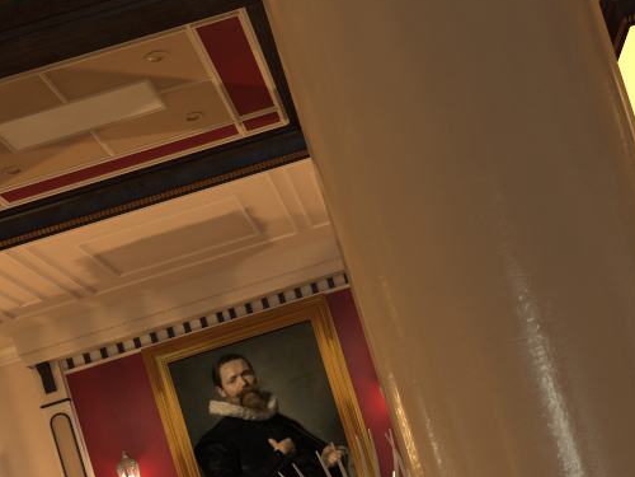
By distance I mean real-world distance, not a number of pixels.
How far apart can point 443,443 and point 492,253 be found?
0.62ft

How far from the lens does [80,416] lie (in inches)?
597

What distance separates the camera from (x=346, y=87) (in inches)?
45.9

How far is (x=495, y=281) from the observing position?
105cm

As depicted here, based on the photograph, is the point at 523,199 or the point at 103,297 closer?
the point at 523,199

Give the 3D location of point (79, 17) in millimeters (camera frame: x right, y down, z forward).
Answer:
(-1485, -1338, 7770)

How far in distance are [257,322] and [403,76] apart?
556 inches

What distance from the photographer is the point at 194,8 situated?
26.1 feet

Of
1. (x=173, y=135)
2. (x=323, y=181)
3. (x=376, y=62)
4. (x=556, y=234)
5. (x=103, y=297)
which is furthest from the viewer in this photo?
(x=103, y=297)

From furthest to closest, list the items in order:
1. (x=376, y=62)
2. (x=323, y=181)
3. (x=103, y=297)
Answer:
(x=103, y=297)
(x=323, y=181)
(x=376, y=62)

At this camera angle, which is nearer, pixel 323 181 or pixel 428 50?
pixel 428 50

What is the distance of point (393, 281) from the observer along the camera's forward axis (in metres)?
1.12

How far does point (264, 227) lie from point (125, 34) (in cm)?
602

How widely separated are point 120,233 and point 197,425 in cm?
332

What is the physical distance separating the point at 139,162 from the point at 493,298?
9958mm

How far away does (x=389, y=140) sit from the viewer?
112cm

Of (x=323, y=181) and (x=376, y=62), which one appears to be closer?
(x=376, y=62)

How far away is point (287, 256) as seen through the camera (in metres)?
15.0

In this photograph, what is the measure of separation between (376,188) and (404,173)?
0.12 feet

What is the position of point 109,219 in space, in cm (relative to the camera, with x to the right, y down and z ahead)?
(-213, -15, 1226)

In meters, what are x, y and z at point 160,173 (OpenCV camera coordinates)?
(-1.44, -0.56, 11.00)

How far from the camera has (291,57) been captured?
125 cm

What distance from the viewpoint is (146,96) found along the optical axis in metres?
9.63
